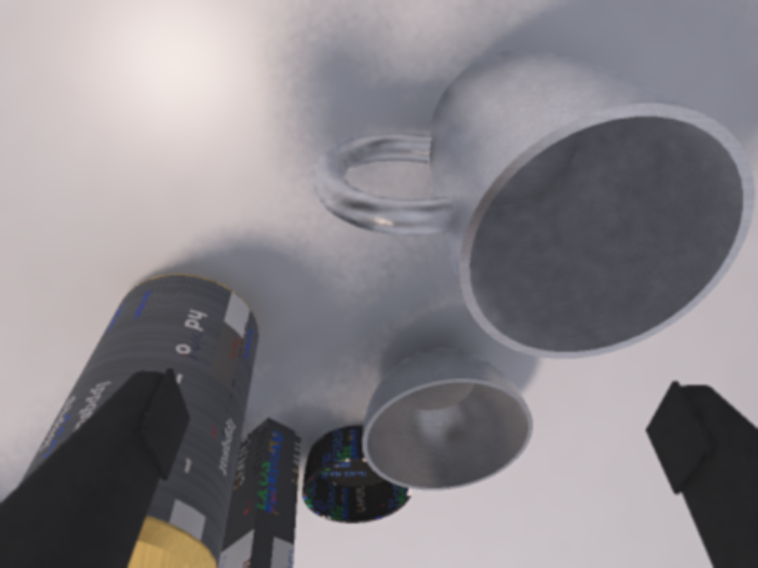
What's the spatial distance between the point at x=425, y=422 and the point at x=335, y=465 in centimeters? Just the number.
5.6
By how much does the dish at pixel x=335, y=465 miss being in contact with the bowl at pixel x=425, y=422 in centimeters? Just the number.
1.1
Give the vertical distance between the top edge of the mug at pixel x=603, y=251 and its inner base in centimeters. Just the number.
8.6
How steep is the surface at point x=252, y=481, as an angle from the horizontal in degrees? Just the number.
90
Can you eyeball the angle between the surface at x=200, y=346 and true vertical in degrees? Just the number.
0
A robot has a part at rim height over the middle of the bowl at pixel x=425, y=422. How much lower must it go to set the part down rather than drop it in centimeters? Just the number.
3.8
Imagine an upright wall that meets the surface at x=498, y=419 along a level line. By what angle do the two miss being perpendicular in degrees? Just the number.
65
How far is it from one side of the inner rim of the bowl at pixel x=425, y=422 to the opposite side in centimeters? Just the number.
7.8
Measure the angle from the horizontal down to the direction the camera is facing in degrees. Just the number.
55
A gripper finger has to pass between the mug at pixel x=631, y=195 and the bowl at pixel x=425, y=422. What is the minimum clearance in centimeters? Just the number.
5.8
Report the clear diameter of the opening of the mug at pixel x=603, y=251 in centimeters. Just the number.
7.0
